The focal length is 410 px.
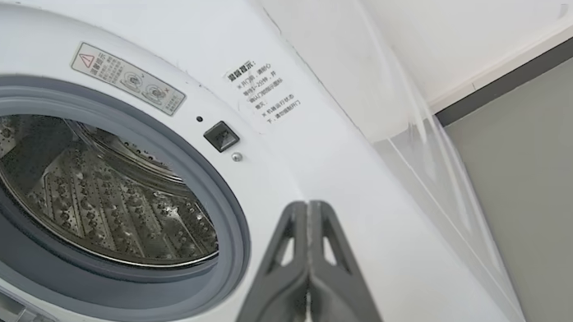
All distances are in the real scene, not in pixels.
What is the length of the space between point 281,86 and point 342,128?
2.13 inches

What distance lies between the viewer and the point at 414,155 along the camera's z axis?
0.429 metres

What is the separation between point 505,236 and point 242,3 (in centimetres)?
59.4

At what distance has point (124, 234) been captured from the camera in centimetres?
72.6

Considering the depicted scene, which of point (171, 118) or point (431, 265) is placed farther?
point (431, 265)

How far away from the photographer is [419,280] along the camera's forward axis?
39.3cm

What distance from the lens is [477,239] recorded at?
19.93 inches

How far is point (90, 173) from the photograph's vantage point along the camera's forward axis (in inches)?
29.95

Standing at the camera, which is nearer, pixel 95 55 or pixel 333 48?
pixel 95 55

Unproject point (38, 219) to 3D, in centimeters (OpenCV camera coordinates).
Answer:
(-33.9, 8.0, 55.6)

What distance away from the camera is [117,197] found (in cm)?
76.8

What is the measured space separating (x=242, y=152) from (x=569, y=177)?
1.913 feet

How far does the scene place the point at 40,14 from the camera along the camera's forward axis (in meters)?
0.288

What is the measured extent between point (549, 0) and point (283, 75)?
749 millimetres

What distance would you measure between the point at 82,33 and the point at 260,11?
0.436 feet

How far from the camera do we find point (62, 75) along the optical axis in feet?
1.050

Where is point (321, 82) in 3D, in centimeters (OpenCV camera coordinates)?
(2.4, -5.4, 28.3)

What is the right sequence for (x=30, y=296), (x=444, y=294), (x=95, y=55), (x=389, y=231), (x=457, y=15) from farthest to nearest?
(x=457, y=15)
(x=30, y=296)
(x=444, y=294)
(x=389, y=231)
(x=95, y=55)

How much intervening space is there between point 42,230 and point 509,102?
35.41 inches

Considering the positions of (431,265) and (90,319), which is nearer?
(431,265)

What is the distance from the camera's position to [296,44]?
27.8 cm

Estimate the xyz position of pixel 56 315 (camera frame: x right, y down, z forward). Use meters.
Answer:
(-0.310, 0.207, 0.537)

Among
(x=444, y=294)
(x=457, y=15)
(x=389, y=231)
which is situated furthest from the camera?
(x=457, y=15)
